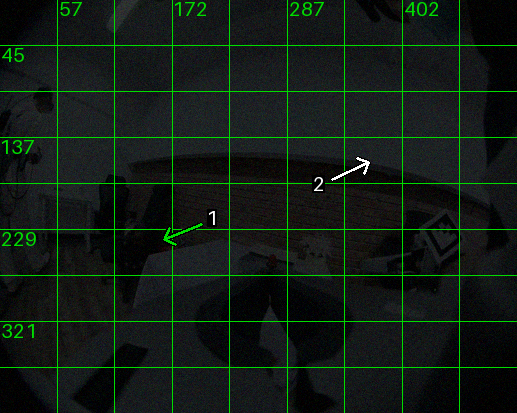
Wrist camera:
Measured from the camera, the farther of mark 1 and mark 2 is mark 1.
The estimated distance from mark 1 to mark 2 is 199.8 cm.
